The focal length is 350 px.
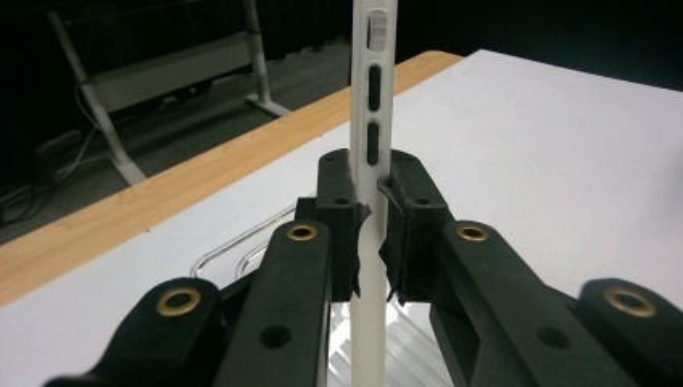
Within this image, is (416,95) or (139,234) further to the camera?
(416,95)

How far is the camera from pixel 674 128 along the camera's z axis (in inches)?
15.91

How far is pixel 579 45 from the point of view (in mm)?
856

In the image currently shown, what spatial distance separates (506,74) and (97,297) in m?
0.568

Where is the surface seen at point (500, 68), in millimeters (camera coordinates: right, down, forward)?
(249, -197, 546)

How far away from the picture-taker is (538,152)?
370 millimetres

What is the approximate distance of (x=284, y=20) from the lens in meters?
2.199

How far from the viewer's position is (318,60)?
2.367 m

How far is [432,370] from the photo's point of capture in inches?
7.83

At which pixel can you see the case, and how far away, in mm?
[374, 97], 98 mm

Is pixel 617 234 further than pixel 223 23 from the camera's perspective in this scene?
No

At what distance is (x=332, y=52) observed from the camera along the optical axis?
2503 millimetres

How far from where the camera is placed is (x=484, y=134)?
0.400 meters

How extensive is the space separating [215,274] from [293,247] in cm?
20.4

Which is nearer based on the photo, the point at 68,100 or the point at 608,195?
the point at 608,195

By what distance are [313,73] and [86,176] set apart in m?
1.350

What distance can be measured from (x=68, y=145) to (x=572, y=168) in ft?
6.187

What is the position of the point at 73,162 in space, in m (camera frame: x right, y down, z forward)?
(-1.170, -0.139, 1.513)
